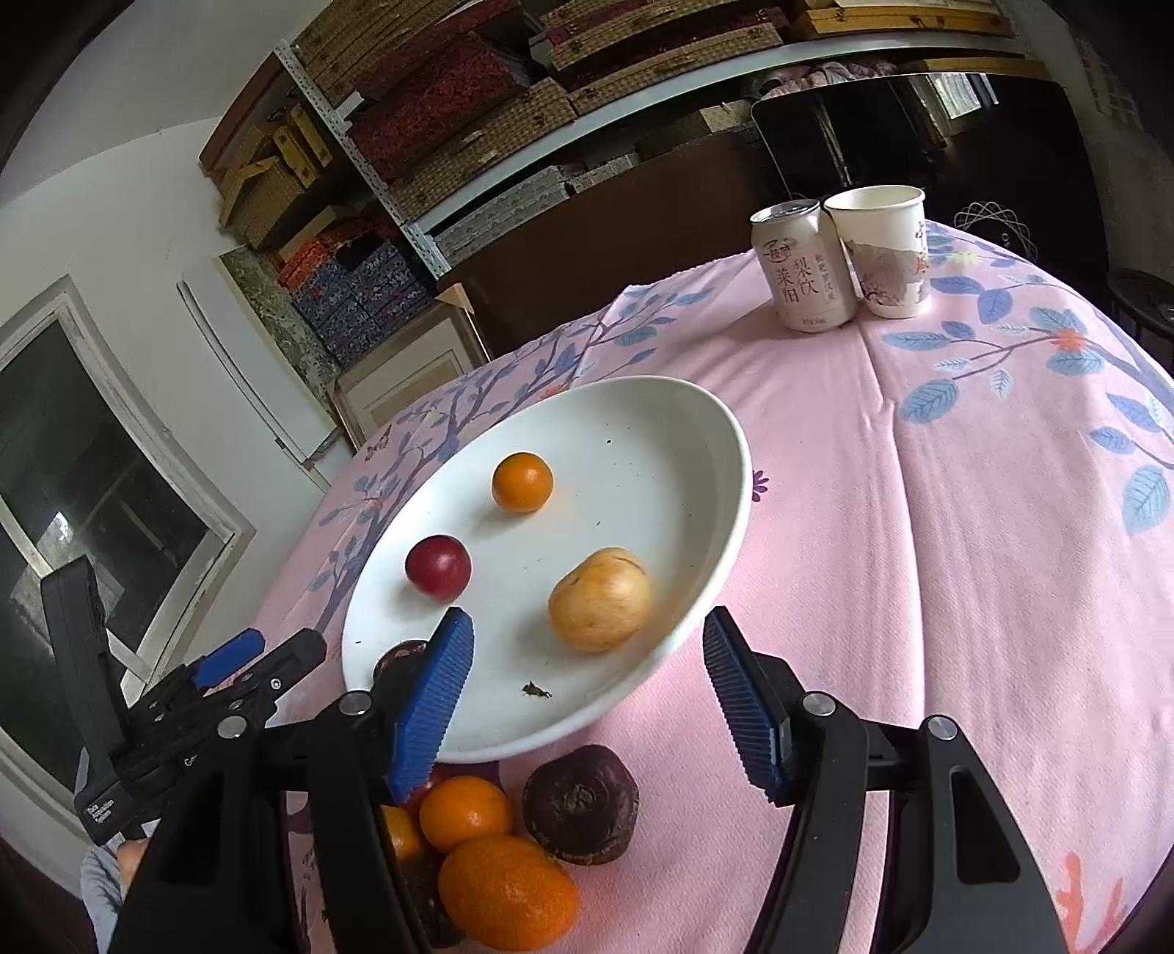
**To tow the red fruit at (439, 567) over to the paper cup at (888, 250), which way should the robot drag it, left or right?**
right

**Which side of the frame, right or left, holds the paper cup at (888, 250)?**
right

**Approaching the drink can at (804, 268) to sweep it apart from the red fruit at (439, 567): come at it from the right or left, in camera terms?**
left

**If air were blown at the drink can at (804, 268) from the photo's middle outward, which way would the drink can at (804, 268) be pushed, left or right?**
right

